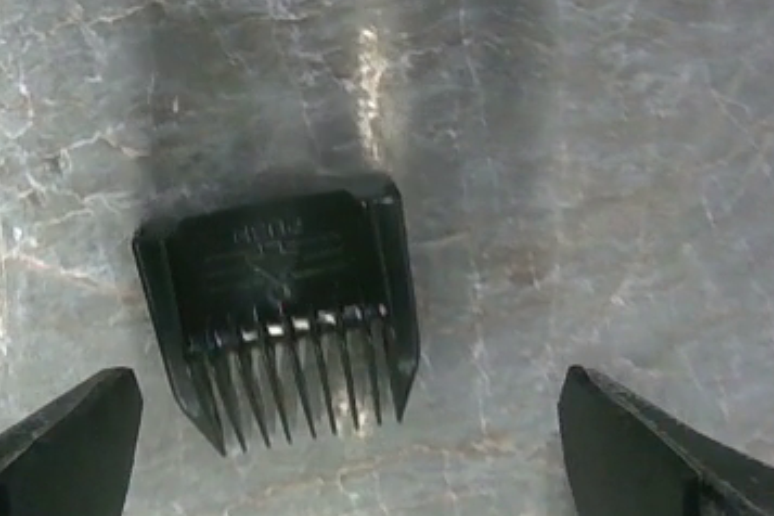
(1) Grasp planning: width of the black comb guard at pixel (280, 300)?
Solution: 0.048m
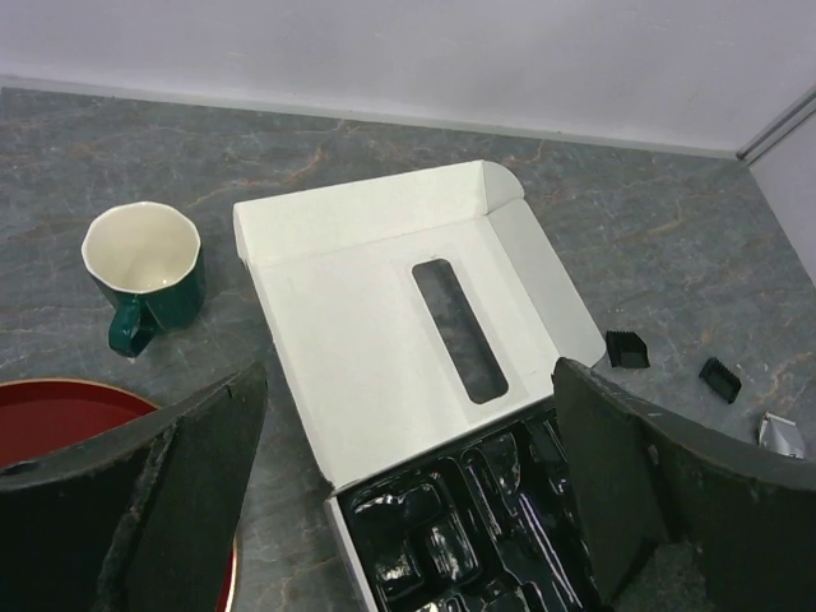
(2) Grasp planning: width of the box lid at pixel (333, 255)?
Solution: 0.279m
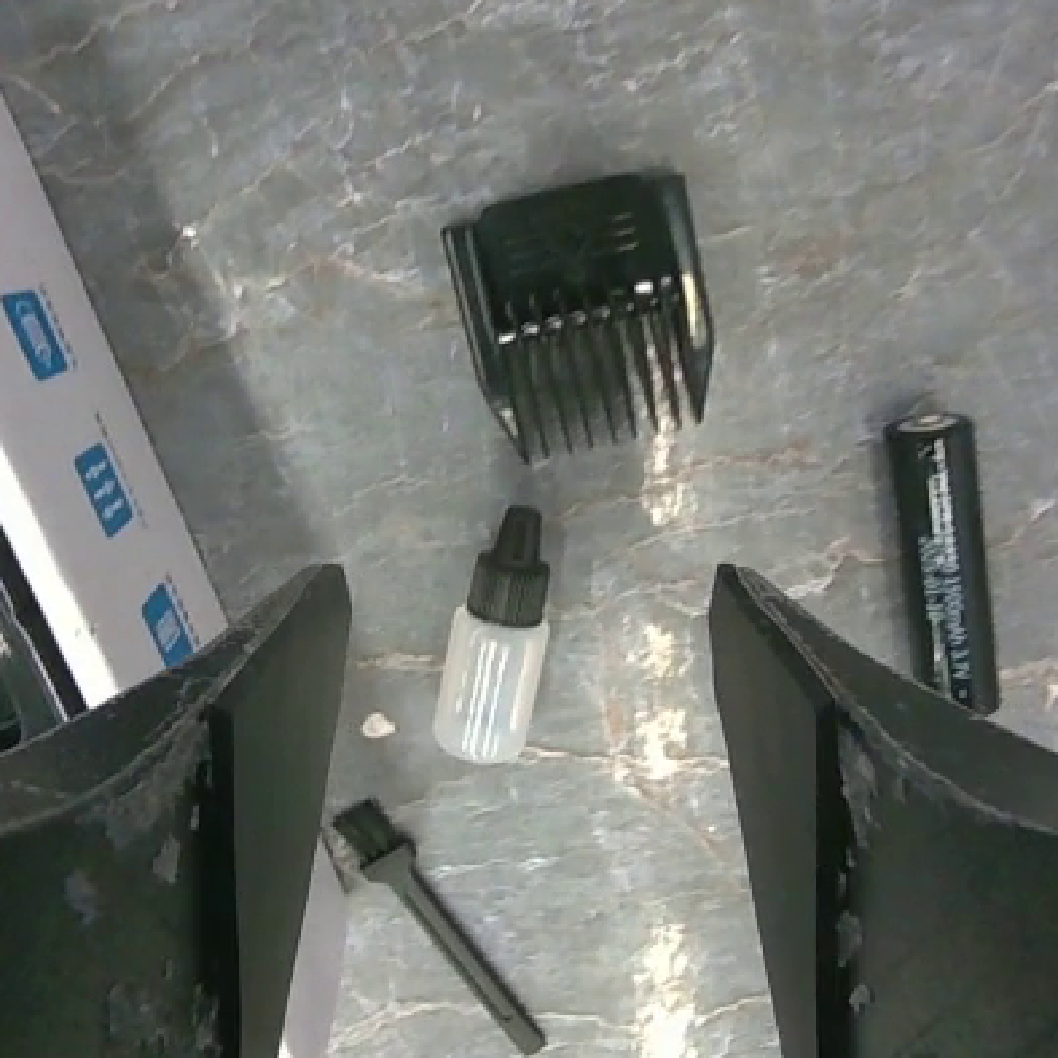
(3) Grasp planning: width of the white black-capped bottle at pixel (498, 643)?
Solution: 0.020m
